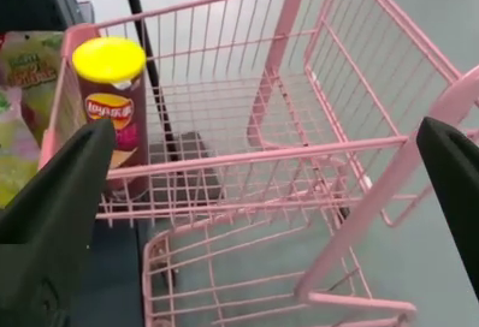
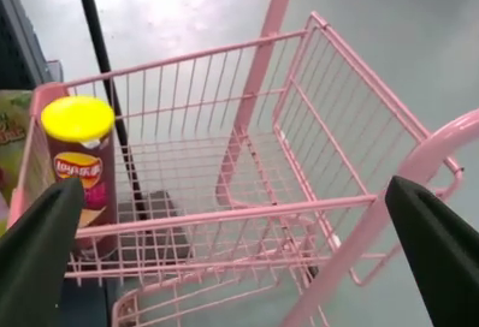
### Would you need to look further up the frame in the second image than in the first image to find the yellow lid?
no

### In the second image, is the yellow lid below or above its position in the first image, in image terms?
below

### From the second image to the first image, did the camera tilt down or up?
down

